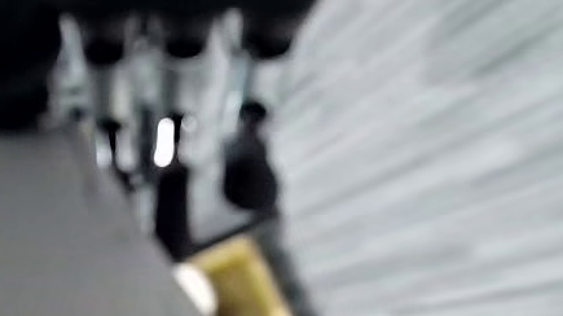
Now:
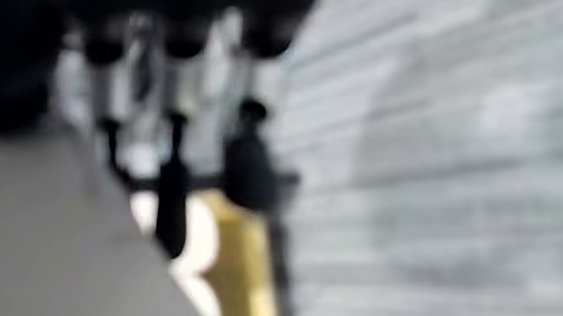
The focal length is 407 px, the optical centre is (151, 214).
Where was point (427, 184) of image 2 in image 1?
[369, 187]
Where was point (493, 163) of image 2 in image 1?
[406, 160]
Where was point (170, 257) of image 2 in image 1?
on the gripper
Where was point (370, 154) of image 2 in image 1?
[322, 174]
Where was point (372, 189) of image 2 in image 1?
[333, 201]
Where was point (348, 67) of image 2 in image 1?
[285, 112]
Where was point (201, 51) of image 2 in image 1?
on the gripper
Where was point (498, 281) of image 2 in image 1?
[448, 249]
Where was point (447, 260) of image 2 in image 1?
[406, 243]
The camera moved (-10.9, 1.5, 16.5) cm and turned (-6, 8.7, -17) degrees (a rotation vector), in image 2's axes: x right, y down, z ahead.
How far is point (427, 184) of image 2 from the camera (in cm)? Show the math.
Match in image 1: (369, 187)
Lens distortion: small
Corrected for the turn = (369, 187) rotated by (6, -8.7, 17) degrees = (301, 200)
Shift in x = 301 - 427 = -126 px
Pixels from centre = 301 - 151 = 150 px
Depth = (focal length * move right - pixels from centre * move ahead) / shift = (407 * (-10.9) - 150 * 16.5) / (-126) = (-4436.3 - 2475) / (-126) = -6911.3 / (-126) = 54.9 cm
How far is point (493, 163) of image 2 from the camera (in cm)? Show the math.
Match in image 1: (406, 160)
Lens distortion: small
Corrected for the turn = (406, 160) rotated by (6, -8.7, 17) degrees = (340, 186)
Shift in x = 340 - 493 = -153 px
Pixels from centre = 340 - 151 = 189 px
Depth = (focal length * move right - pixels from centre * move ahead) / shift = (407 * (-10.9) - 189 * 16.5) / (-153) = (-4436.3 - 3118.5) / (-153) = -7554.8 / (-153) = 49.4 cm
